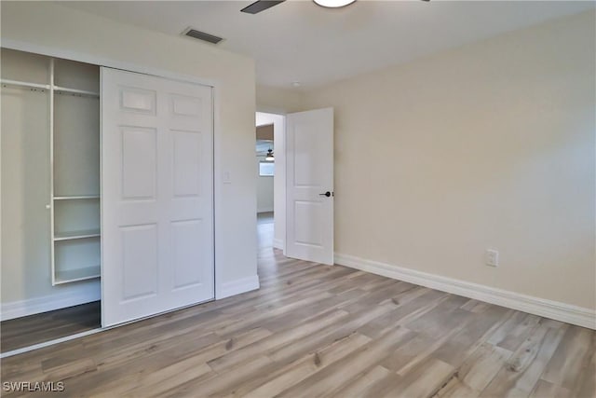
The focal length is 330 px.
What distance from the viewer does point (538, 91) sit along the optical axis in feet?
9.11

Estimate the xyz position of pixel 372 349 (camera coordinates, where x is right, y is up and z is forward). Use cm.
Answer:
(50, -103, 225)

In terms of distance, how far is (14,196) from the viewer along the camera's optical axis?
108 inches

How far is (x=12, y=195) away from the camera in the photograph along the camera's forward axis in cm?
273

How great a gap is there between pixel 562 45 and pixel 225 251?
3409 millimetres

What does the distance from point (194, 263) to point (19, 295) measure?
4.66ft

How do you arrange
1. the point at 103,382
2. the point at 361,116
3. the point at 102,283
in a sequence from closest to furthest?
the point at 103,382 → the point at 102,283 → the point at 361,116

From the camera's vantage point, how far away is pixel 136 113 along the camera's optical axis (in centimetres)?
270

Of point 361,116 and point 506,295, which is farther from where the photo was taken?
point 361,116

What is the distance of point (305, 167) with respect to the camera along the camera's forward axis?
4613mm

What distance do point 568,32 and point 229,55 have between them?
2.89 m

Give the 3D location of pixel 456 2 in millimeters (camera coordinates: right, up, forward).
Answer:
(1136, 1406, 2359)

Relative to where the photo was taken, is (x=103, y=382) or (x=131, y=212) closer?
(x=103, y=382)

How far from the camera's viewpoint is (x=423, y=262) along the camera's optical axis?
3604mm

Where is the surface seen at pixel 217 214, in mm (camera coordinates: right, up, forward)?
(-782, -154, 3201)

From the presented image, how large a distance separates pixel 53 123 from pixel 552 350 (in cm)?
424

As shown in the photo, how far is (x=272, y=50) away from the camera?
3217 mm

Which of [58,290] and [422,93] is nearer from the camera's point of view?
[58,290]

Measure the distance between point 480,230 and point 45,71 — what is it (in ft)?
13.6

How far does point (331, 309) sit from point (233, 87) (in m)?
2.33

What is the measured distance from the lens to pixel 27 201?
2789 millimetres

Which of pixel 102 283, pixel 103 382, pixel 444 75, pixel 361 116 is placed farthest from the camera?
pixel 361 116

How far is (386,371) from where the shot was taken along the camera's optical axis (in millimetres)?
2002
